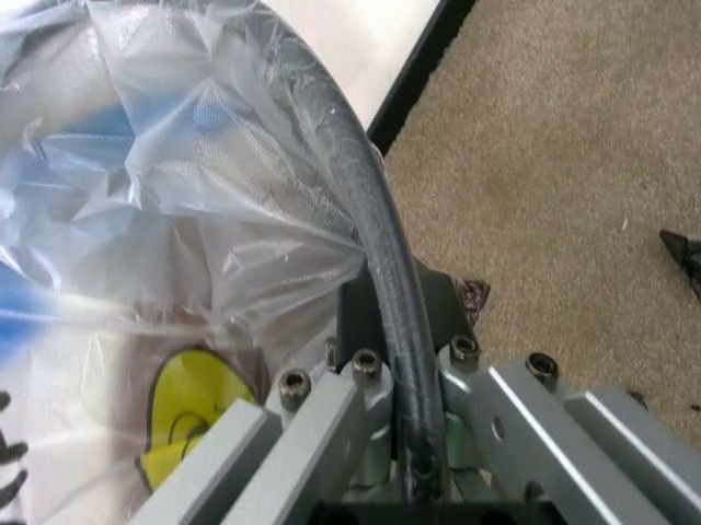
Compute the depth of pixel <600, 82> in camera coordinates.
Answer: 38.0cm
What is the true 3D distance from pixel <523, 20> to pixel <451, 182>?
Answer: 17.6cm
For my depth test, please say which of pixel <451, 182> and pixel <656, 166> is the farther object.
Answer: pixel <451, 182>
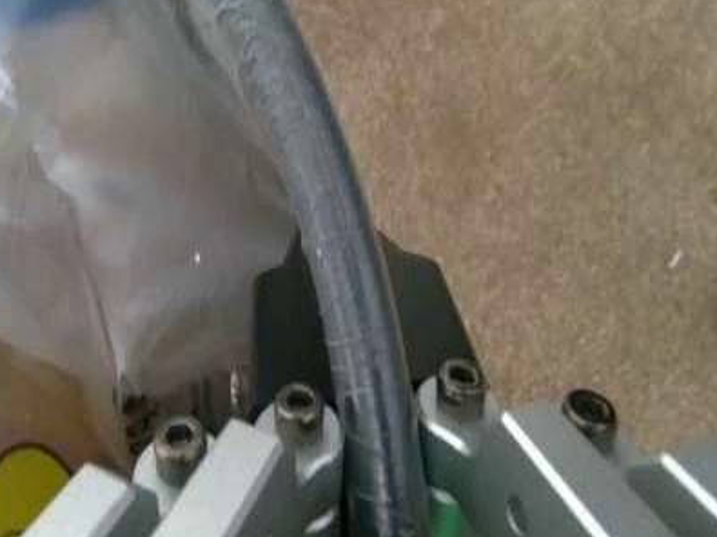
Compute the depth of pixel <432, 213> in camera coordinates.
Answer: 39.3cm
What is the true 3D distance from pixel <485, 178> to pixel <491, 334>?
Answer: 7.4cm
For my depth test, please say which of pixel <394, 523> and pixel <659, 198> is the farther object.
Answer: pixel <659, 198>
